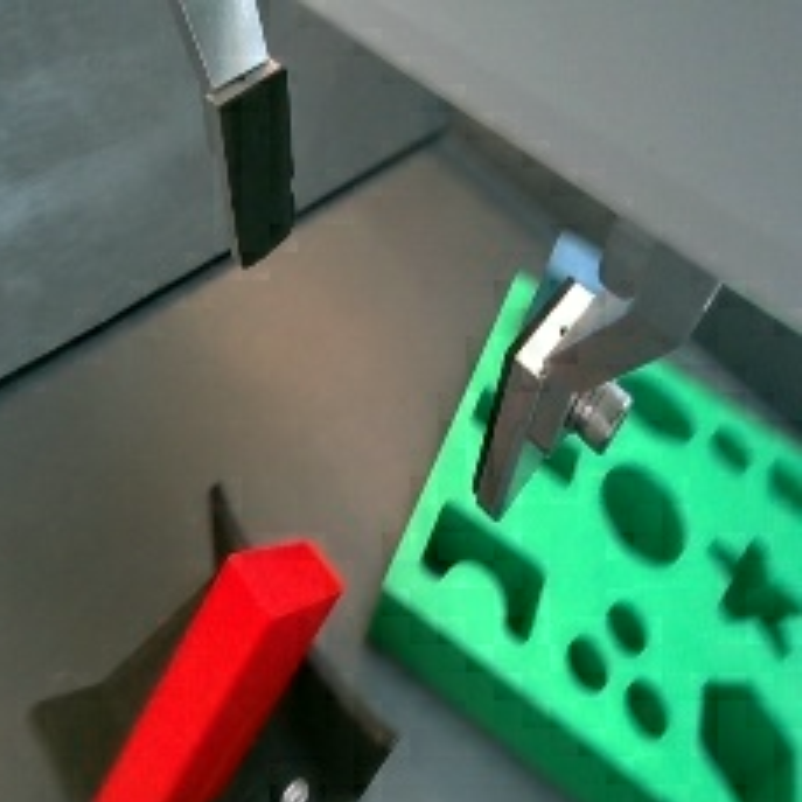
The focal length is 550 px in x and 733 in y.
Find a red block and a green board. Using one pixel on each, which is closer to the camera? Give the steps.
Red block: pixel (260, 614), depth: about 18.6 cm
Green board: pixel (628, 628), depth: about 29.9 cm
Compare the depths: 18.6 < 29.9
Answer: red block
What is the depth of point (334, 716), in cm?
24.8
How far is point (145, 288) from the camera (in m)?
0.398
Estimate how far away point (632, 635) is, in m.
0.298
